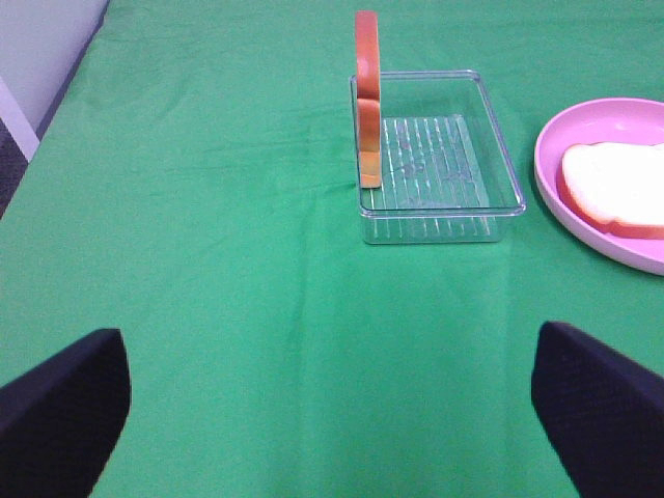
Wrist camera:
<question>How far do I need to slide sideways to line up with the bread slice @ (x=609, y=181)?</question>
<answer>Approximately 0.252 m right.</answer>
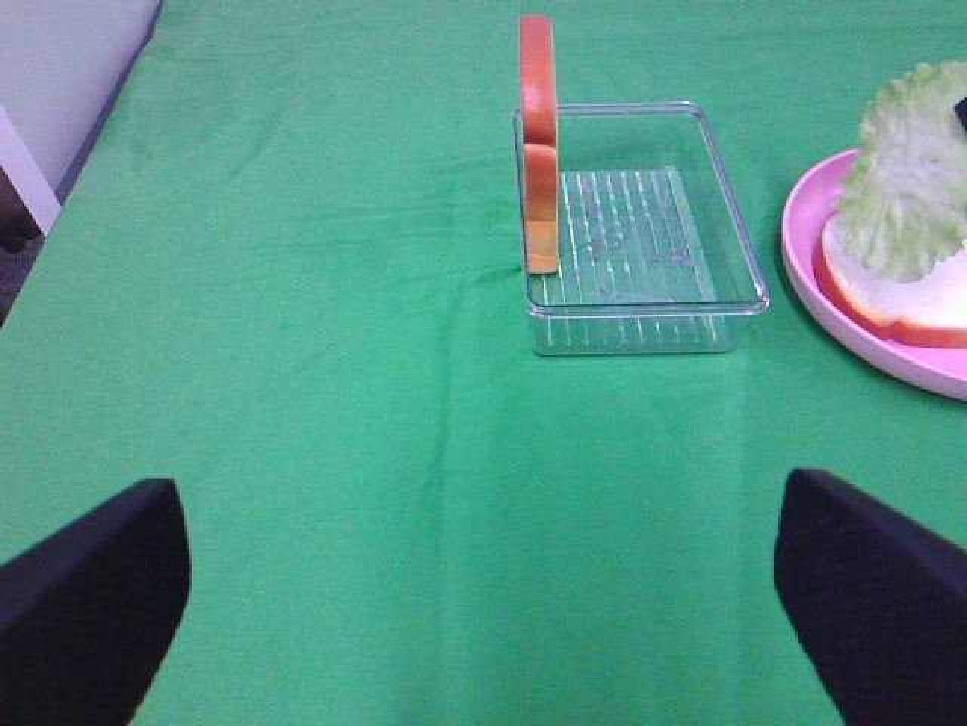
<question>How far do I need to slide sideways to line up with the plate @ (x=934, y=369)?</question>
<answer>Approximately 0.246 m right.</answer>
